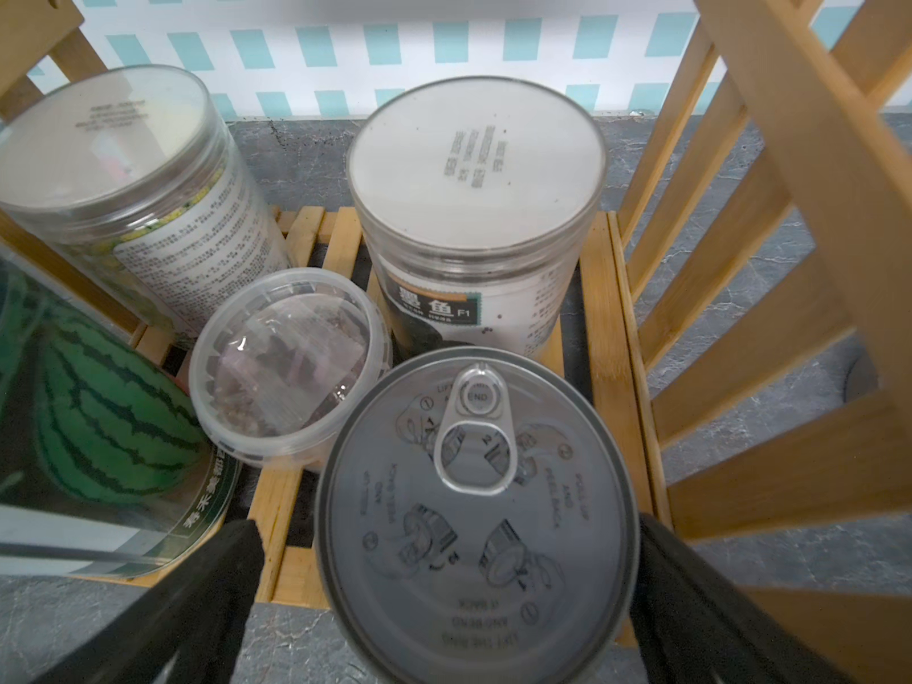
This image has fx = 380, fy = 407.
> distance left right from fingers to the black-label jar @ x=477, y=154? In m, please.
0.012 m to the right
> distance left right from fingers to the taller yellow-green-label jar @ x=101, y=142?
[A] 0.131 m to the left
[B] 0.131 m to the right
[A]
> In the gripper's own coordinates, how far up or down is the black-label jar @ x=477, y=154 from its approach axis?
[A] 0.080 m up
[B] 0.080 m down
[A]
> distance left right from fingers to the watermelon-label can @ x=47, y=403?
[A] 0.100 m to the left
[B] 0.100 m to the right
[A]
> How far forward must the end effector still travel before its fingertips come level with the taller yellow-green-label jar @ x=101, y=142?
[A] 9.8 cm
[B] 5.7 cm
[A]
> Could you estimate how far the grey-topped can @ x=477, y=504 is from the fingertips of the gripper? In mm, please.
14 mm
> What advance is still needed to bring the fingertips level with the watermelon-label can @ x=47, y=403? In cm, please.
1.6 cm
